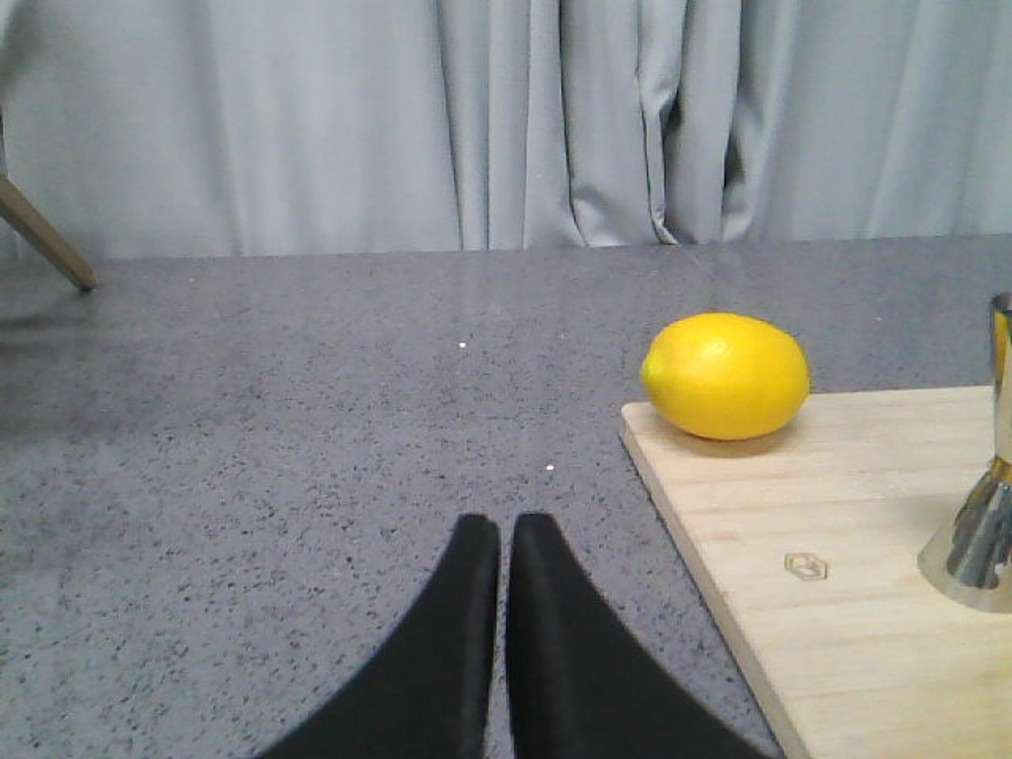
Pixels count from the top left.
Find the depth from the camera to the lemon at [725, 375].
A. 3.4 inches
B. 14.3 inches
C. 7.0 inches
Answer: B
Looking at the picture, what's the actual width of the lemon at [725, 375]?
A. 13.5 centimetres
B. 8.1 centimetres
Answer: B
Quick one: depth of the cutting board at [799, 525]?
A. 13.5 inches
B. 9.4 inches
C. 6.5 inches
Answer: A
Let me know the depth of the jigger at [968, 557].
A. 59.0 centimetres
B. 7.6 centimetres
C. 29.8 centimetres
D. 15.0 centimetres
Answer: C
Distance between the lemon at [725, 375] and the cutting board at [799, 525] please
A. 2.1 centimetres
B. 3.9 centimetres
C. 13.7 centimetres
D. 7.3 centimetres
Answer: D
